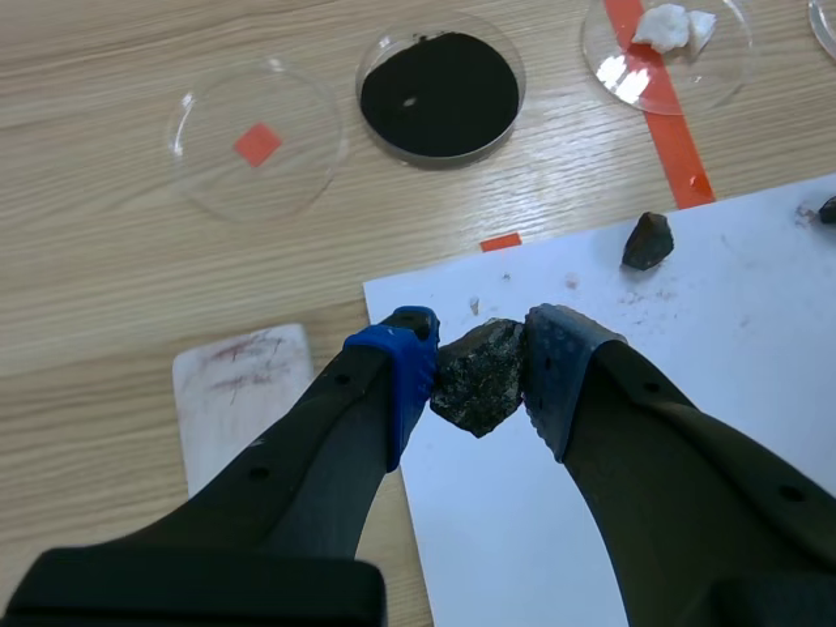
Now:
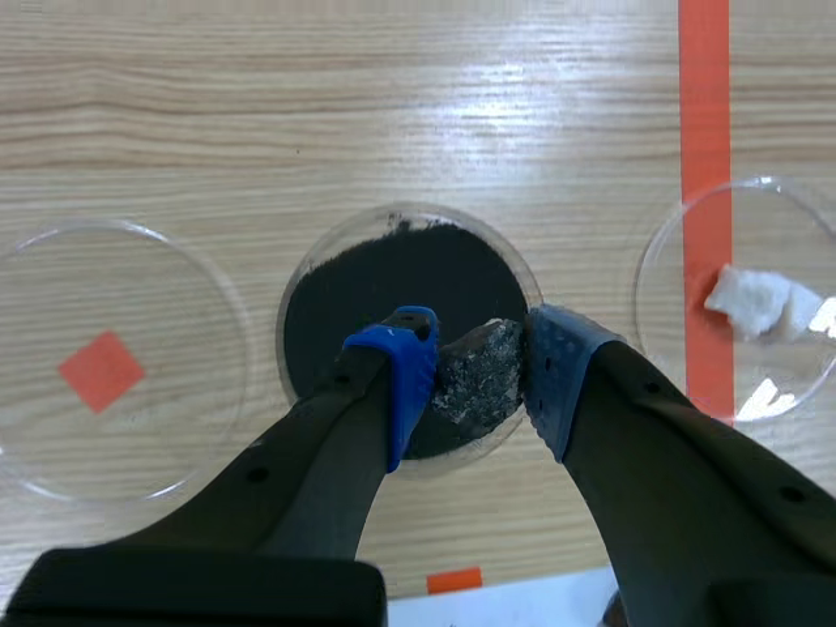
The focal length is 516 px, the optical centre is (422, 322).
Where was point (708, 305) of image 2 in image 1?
[634, 40]
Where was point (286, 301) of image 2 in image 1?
[359, 91]
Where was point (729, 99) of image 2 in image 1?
out of view
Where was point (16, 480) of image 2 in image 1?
[213, 211]
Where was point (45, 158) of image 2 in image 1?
[218, 45]
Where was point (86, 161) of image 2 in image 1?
[240, 42]
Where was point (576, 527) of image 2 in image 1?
[583, 196]
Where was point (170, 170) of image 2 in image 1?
[284, 38]
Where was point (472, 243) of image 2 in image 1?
[470, 42]
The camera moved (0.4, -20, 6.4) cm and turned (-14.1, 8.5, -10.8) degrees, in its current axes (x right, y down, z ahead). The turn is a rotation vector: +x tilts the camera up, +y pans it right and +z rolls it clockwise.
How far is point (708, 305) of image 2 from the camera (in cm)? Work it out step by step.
Same point in image 1: (634, 40)
Lens distortion: small
Without the rotation = (634, 40) rotated by (14.1, -8.5, 10.8) degrees = (643, -82)
Parallax in y = -82 - 305 = -387 px
Pixels from centre = -82 - 322 = -404 px
Depth = (focal length * move down - pixels from centre * move ahead) / parallax = (516 * (-20) - (-404) * 6.4) / (-387) = (-10320 - (-2585.6)) / (-387) = -7734.4 / (-387) = 20.0 cm
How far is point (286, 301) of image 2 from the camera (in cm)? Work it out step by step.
Same point in image 1: (359, 91)
Lens distortion: small
Without the rotation = (359, 91) rotated by (14.1, -8.5, 10.8) degrees = (329, -111)
Parallax in y = -111 - 301 = -412 px
Pixels from centre = -111 - 322 = -433 px
Depth = (focal length * move down - pixels from centre * move ahead) / parallax = (516 * (-20) - (-433) * 6.4) / (-412) = (-10320 - (-2771.2)) / (-412) = -7548.8 / (-412) = 18.3 cm
